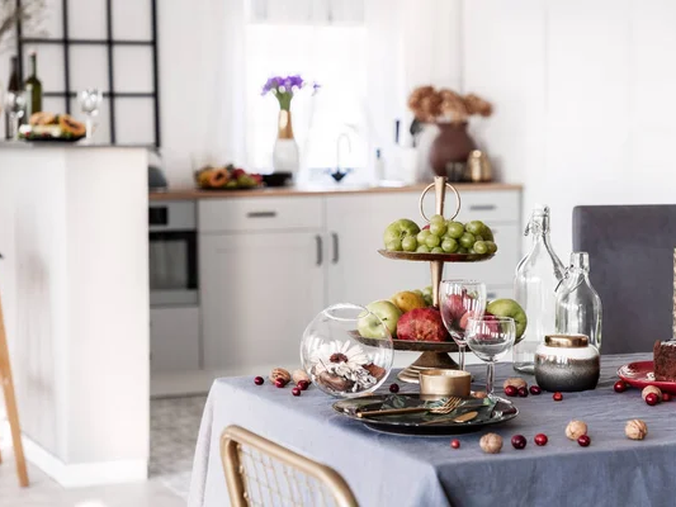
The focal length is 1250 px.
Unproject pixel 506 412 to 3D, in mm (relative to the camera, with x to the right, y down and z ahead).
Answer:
(240, 226, 1782)

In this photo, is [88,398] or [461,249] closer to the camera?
[461,249]

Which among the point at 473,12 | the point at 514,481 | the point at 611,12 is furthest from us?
the point at 473,12

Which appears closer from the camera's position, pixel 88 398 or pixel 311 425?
pixel 311 425

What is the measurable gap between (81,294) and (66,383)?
0.98 ft

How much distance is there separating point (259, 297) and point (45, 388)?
1.57 m

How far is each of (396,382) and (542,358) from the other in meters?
0.26

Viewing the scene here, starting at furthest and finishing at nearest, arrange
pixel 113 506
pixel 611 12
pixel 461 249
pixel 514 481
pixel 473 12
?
pixel 473 12, pixel 611 12, pixel 113 506, pixel 461 249, pixel 514 481

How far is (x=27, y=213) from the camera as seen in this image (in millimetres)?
4375

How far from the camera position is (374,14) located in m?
6.40

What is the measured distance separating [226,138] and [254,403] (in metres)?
4.25

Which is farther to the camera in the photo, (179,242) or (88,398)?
(179,242)

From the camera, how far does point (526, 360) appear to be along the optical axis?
2.24 metres

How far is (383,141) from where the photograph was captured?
6.51 m

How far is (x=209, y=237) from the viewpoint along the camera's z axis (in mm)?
5596

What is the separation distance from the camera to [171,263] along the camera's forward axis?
5583 mm

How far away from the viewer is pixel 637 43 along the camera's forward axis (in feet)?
16.9

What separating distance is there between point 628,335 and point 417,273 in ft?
10.2

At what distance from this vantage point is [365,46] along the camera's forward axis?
6430 mm

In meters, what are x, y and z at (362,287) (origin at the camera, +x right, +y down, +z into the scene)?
(0.11, 0.16, 5.88)

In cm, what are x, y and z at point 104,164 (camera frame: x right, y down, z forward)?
(-75, -29, 400)

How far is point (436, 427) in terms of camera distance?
1675 millimetres

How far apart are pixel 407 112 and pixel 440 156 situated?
391 mm
